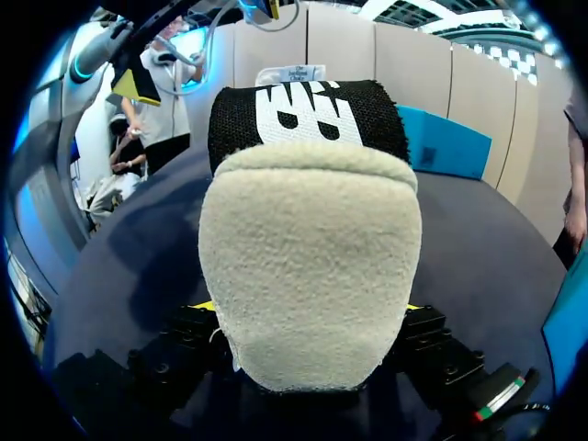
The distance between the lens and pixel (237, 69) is 131.1 centimeters.
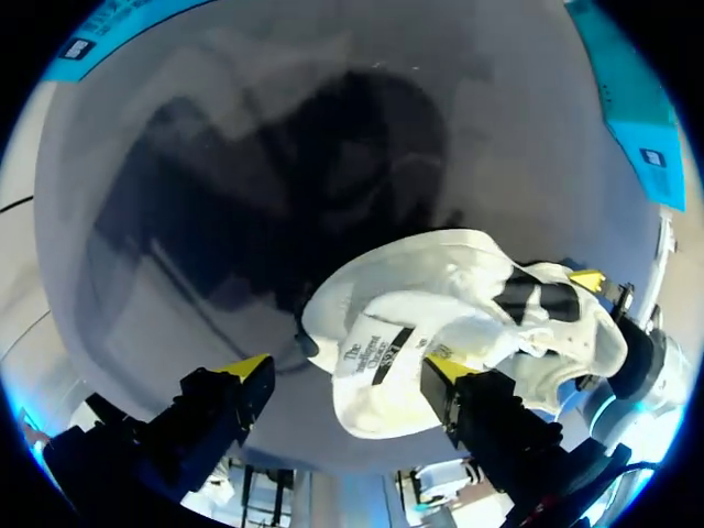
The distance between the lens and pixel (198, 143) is 12.5 centimeters.
